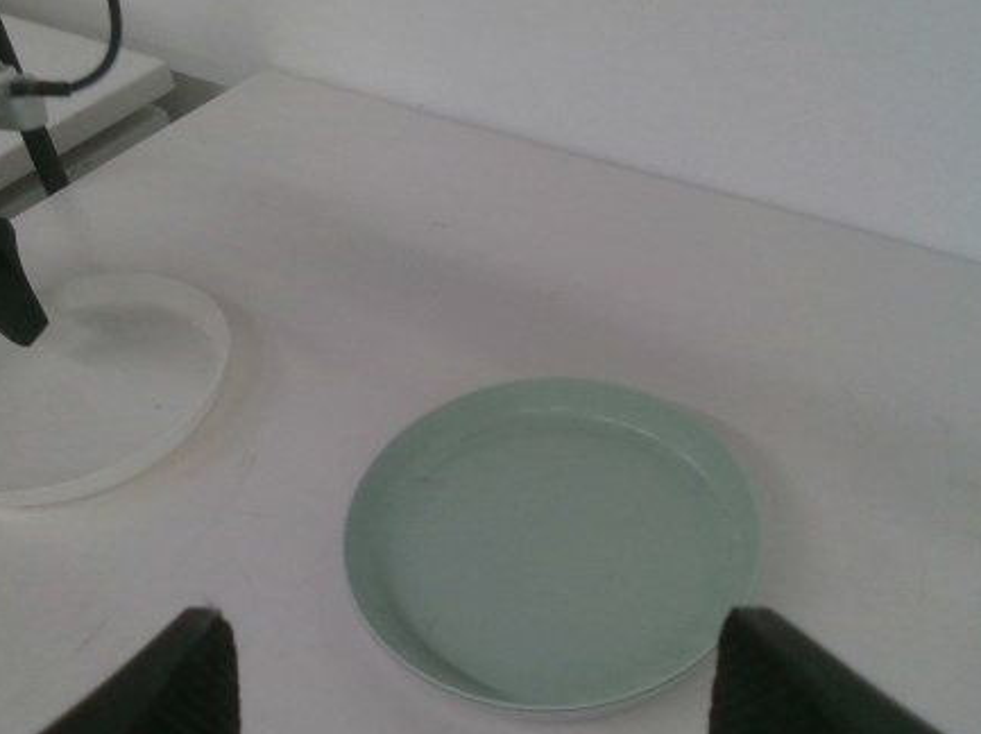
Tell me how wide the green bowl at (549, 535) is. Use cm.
18.6 cm
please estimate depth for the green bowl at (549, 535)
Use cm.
47.8 cm
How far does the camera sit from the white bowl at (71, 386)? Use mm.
614 mm
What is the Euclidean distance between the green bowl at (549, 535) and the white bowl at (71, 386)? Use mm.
310 mm
